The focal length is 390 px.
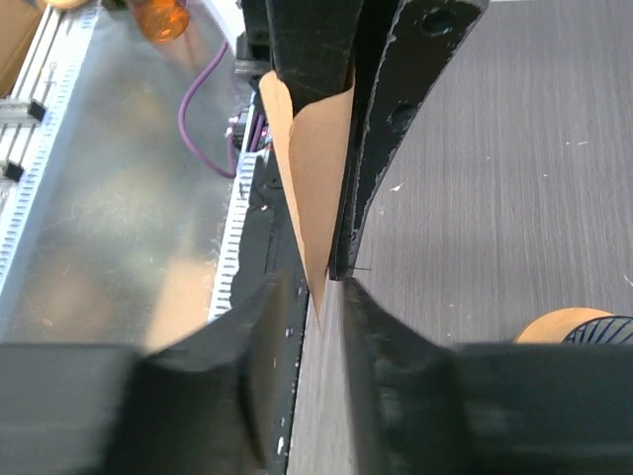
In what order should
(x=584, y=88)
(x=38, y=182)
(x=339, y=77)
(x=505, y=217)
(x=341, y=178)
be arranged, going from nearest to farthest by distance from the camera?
(x=339, y=77)
(x=341, y=178)
(x=505, y=217)
(x=584, y=88)
(x=38, y=182)

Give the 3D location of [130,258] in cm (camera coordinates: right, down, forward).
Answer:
(-27.0, 3.1, 55.3)

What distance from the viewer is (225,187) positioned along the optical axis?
0.56m

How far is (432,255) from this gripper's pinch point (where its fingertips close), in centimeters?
36.5

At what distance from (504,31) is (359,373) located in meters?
0.64

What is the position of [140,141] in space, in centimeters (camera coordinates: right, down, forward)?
(-28.3, -15.3, 61.5)

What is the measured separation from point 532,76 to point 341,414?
0.51 metres

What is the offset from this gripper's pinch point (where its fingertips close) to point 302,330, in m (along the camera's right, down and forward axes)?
(-0.017, 0.098, 0.335)

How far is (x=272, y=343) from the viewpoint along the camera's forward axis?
0.11 m

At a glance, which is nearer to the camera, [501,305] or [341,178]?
[341,178]

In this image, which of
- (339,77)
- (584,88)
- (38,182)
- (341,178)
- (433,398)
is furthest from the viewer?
(38,182)

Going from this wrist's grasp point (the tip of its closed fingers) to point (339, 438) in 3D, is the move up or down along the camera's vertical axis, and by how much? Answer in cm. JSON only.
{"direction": "down", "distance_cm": 21.2}

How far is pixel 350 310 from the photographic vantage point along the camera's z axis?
108 mm

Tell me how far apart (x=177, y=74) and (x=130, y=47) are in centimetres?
12.6

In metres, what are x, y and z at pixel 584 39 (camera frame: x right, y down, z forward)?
(0.373, -0.277, 0.538)

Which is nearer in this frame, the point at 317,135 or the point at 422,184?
the point at 317,135

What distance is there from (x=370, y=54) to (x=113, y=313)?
54.4 cm

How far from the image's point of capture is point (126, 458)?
35 mm

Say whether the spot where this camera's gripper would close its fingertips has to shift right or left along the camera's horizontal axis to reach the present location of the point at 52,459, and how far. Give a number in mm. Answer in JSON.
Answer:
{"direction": "left", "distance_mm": 17}

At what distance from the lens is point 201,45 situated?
654 mm

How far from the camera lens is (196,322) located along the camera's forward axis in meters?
0.51

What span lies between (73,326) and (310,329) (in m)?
0.34

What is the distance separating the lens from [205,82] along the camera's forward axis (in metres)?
0.63

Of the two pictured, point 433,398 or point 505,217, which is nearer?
point 433,398

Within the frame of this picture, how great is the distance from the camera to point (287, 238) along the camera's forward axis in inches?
20.57

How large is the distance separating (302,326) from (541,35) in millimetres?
531

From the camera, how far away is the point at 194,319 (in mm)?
511
